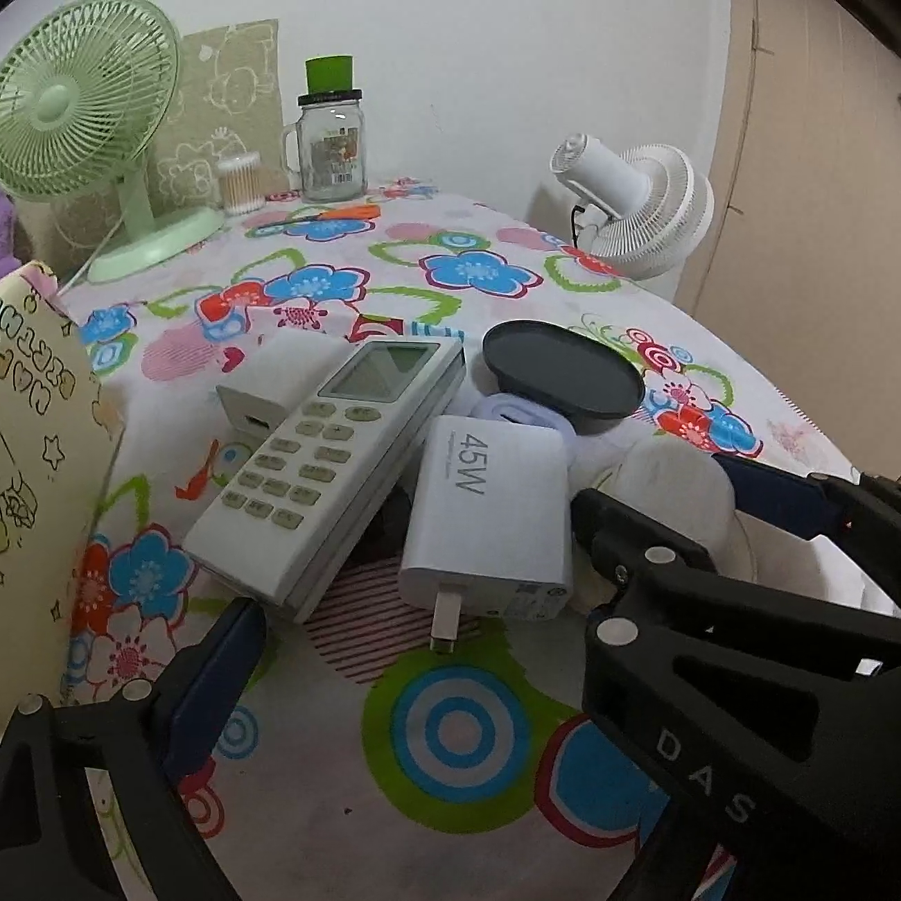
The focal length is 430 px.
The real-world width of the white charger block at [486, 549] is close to 4.4cm.
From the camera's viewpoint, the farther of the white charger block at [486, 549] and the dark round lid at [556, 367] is the dark round lid.
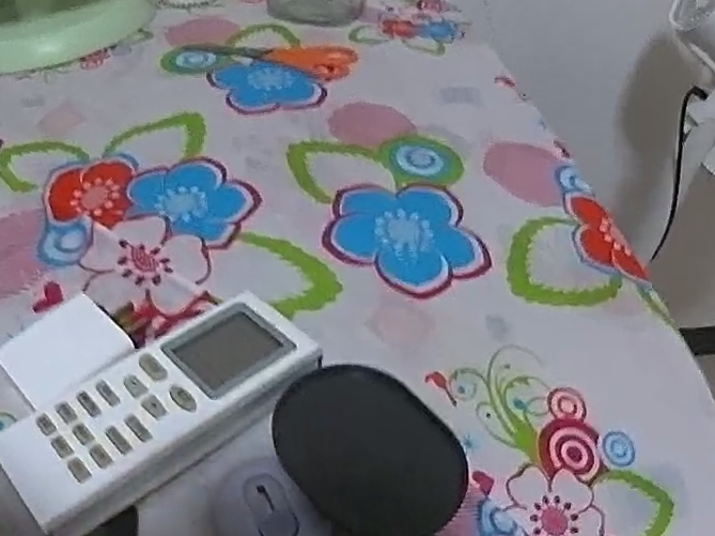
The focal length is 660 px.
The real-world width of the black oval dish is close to 7.2cm.
